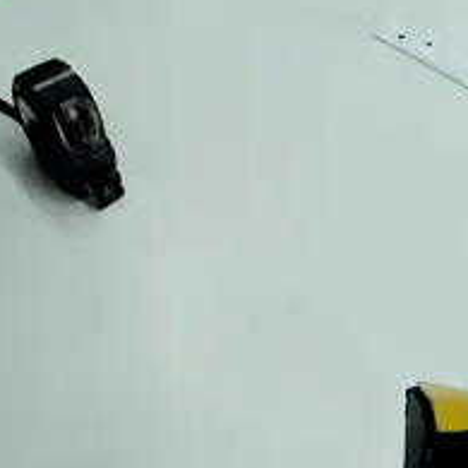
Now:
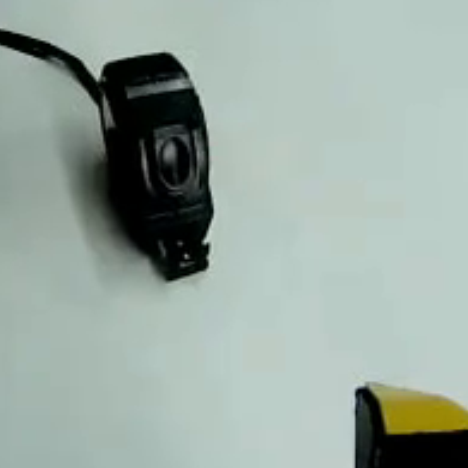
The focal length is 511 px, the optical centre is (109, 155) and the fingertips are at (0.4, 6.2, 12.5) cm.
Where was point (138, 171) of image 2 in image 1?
[56, 136]
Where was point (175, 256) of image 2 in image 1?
[99, 191]
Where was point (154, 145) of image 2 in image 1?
[62, 113]
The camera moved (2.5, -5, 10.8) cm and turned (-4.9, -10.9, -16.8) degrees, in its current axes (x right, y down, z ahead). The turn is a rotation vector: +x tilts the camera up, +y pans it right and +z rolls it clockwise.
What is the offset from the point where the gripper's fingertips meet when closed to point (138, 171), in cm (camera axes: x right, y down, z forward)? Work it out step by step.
In image 1: (56, 136)
Lens distortion: small
Without the rotation = (56, 136) rotated by (4.9, 10.9, 16.8) degrees = (166, 92)
Parallax in y = 92 − 171 = -79 px
Pixels from centre = 92 − 155 = -63 px
Depth = (focal length × move down − pixels from centre × move ahead) / parallax = (511 × (-5) − (-63) × 10.8) / (-79) = (-2555 − (-680.4)) / (-79) = -1874.6 / (-79) = 23.7 cm
Right of the camera = (x − centre x) × depth / focal length = (138 − 109) × 23.7 / 511 = 1.3 cm
Down from the camera = (y − centre y) × depth / focal length = (171 − 155) × 23.7 / 511 = 0.7 cm
From the fingertips = (right, down, depth) − fingertips = (1.3, 0.7, 23.7) − (0.4, 6.2, 12.5) = (0.9, -5.5, 11.2) cm
If I closed now, would that point be between the fingertips? no
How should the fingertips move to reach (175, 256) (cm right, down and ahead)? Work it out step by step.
In image 1: (99, 191)
Lens distortion: small
Without the rotation = (99, 191) rotated by (4.9, 10.9, 16.8) degrees = (192, 158)
Parallax in y = 158 − 256 = -98 px
Pixels from centre = 158 − 155 = 3 px
Depth = (focal length × move down − pixels from centre × move ahead) / parallax = (511 × (-5) − 3 × 10.8) / (-98) = (-2555 − 32.4) / (-98) = -2587.4 / (-98) = 26.4 cm
Right of the camera = (x − centre x) × depth / focal length = (175 − 109) × 26.4 / 511 = 3.4 cm
Down from the camera = (y − centre y) × depth / focal length = (256 − 155) × 26.4 / 511 = 5.2 cm
From the fingertips = (right, down, depth) − fingertips = (3.4, 5.2, 26.4) − (0.4, 6.2, 12.5) = (3.0, -1.0, 13.9) cm
If I closed now, would that point be between the fingertips? no
